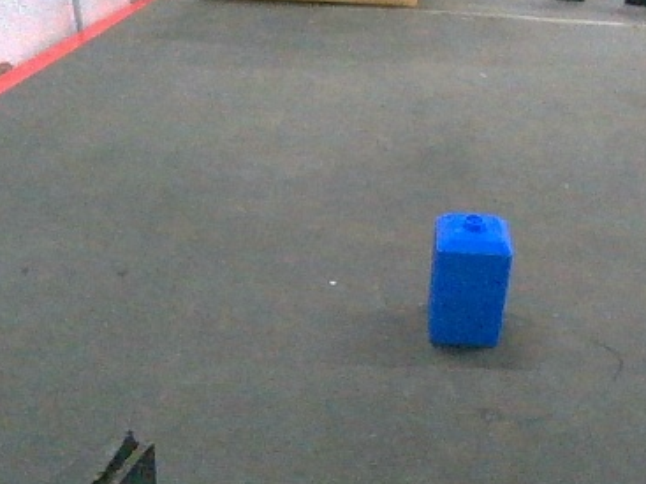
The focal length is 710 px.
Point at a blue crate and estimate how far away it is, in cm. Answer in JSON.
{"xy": [472, 254], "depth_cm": 41.6}
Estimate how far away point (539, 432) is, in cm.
38.8
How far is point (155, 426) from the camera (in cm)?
38.2
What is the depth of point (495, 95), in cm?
95.1
